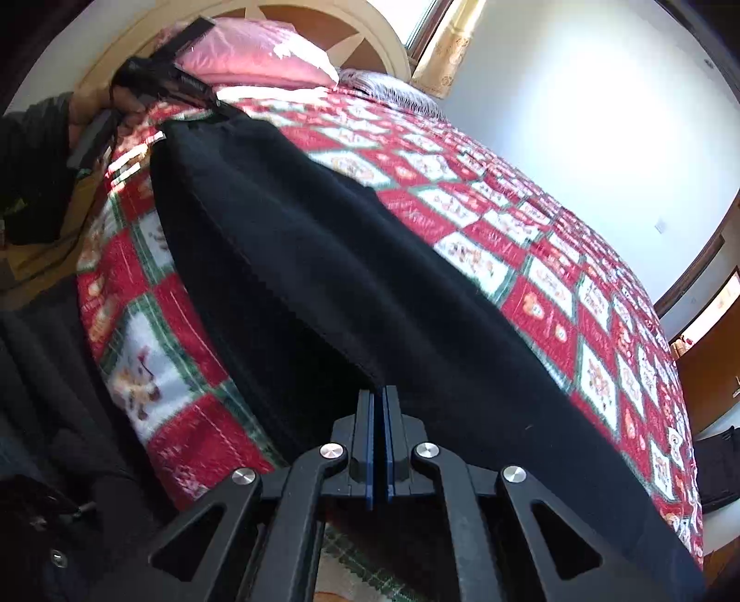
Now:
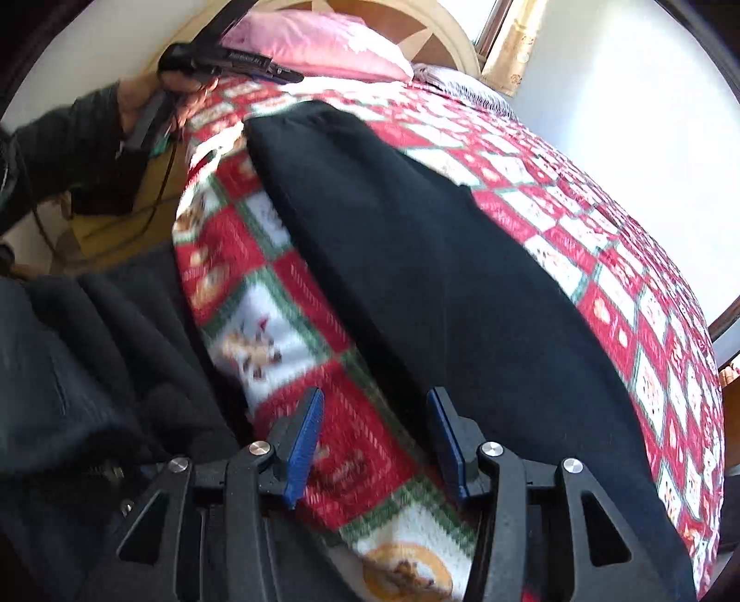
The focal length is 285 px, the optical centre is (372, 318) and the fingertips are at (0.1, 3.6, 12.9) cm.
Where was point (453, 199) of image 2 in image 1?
[354, 200]
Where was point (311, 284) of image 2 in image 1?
[188, 309]
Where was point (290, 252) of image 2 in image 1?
[170, 276]
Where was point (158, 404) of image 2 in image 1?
[63, 449]
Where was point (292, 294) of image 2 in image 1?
[169, 323]
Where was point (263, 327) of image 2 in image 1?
[143, 362]
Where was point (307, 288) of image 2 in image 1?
[183, 315]
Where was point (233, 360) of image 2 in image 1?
[122, 398]
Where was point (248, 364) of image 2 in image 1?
[132, 402]
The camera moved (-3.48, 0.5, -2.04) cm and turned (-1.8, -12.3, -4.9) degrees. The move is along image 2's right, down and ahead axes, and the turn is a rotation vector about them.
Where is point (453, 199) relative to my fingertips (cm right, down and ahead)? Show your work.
In image 1: (354, 200)
Lens distortion: too large to triangulate
Depth ≈ 23.0 cm
Right of the camera ≈ 7.2 cm
Down from the camera ≈ -10.6 cm
From the fingertips = (right, down, depth) - fingertips = (7.2, -10.6, 23.0) - (0.1, 3.6, 12.9) = (7.1, -14.2, 10.1) cm
Would the fingertips close on that exact spot? no
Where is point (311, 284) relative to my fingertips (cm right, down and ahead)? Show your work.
In image 1: (188, 309)
Lens distortion: too large to triangulate
Depth ≈ 18.5 cm
Right of the camera ≈ -4.1 cm
Down from the camera ≈ -2.3 cm
From the fingertips = (right, down, depth) - fingertips = (-4.1, -2.3, 18.5) - (0.1, 3.6, 12.9) = (-4.2, -5.9, 5.6) cm
Would the fingertips close on that exact spot? no
